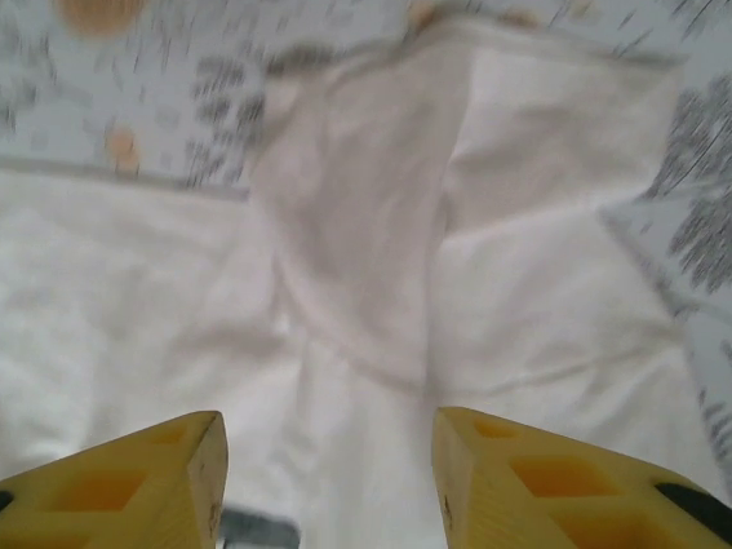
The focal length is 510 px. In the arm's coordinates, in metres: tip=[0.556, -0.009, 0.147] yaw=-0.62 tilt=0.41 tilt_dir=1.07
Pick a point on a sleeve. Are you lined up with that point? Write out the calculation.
Sleeve: at (359, 239)
Going straight down, the gripper lands at: (340, 310)
Error right in the picture ≈ 0.009 m
Error up in the picture ≈ 0.031 m
Picture right, in the arm's axes = (cos(yaw), sin(yaw)) = (cos(-0.62), sin(-0.62)) = (0.814, -0.581)
Picture up, in the arm's axes = (-sin(yaw), cos(yaw)) = (0.581, 0.814)
Move = error right * picture right + error up * picture up = 0.009 * (0.814, -0.581) + 0.031 * (0.581, 0.814) = (0.025, 0.020) m
Target = tip + move = (0.556, -0.009) + (0.025, 0.020) = (0.581, 0.011) m
Length of the move = sqrt(0.025^2 + 0.020^2) = 0.032 m
Lined up (within 0.02 m)? 0.032 >= 0.02, so no
